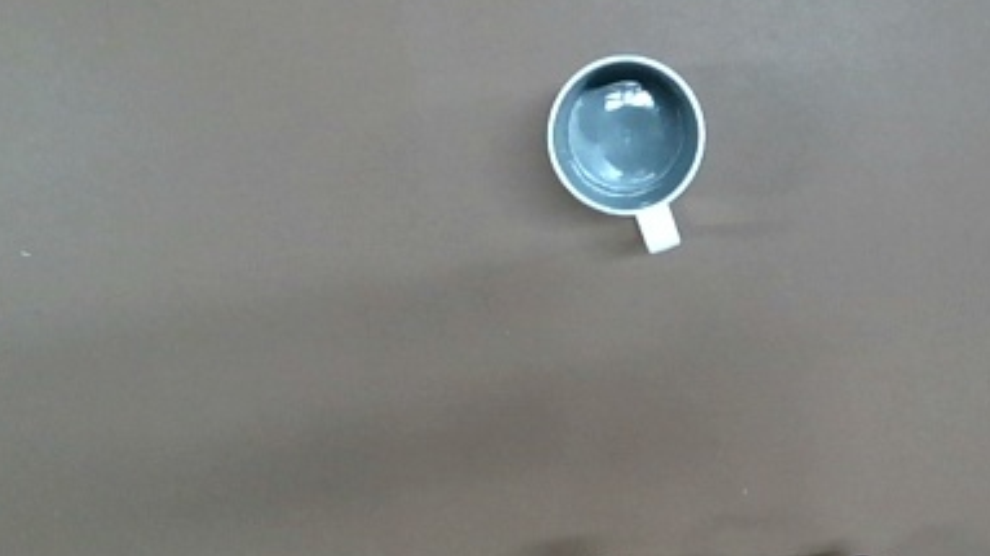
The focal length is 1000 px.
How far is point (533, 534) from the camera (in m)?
0.649
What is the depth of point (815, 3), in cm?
59.8
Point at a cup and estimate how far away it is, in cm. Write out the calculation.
Pixel: (624, 125)
Edge pixels: (605, 210), (647, 58)
Apparent size = √((647 − 605)² + (210 − 58)²) = 158 px
True size ≈ 8.7 cm
Depth = focal length × true size / apparent size = 1000 × 8.7 / 158 = 55.1 cm
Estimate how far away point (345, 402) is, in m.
0.636
